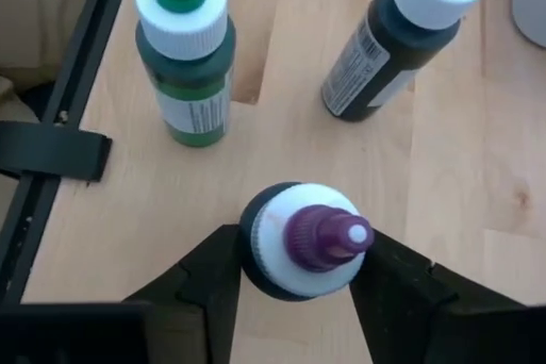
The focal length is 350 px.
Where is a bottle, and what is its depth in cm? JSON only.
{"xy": [408, 28], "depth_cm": 12.8}
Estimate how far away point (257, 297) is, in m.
0.173
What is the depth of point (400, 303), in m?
0.071
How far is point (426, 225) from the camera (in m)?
0.194
